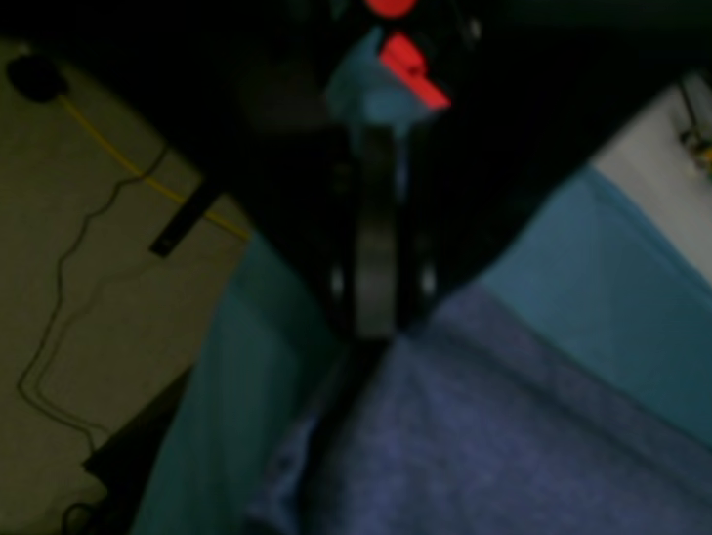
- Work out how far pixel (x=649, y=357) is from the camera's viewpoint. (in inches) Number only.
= 11.6
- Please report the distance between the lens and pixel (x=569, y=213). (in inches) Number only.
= 11.5
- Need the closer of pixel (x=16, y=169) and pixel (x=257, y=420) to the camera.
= pixel (x=257, y=420)
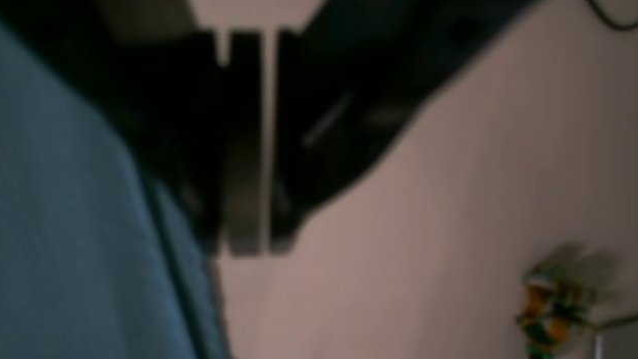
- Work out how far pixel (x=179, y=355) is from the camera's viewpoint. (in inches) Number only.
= 13.0
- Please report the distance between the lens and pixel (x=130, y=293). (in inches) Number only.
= 12.3
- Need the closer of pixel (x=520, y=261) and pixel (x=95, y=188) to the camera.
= pixel (x=95, y=188)
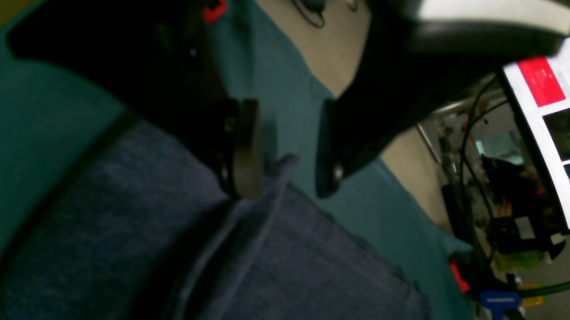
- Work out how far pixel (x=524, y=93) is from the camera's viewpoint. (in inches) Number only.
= 20.3
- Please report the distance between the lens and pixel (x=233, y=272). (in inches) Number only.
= 5.0
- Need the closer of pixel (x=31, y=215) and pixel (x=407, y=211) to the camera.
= pixel (x=31, y=215)
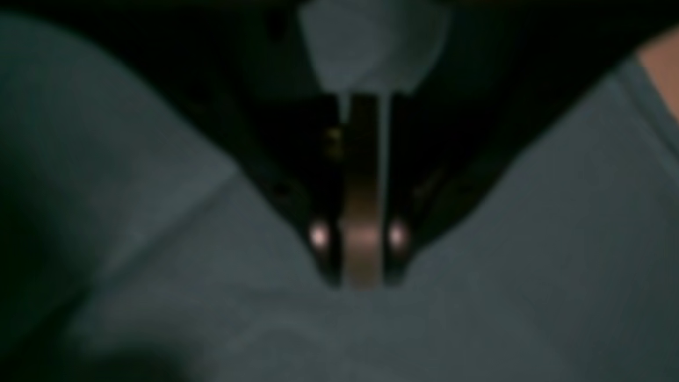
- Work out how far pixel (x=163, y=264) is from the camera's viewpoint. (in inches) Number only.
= 6.0
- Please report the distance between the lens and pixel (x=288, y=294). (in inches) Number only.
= 6.5
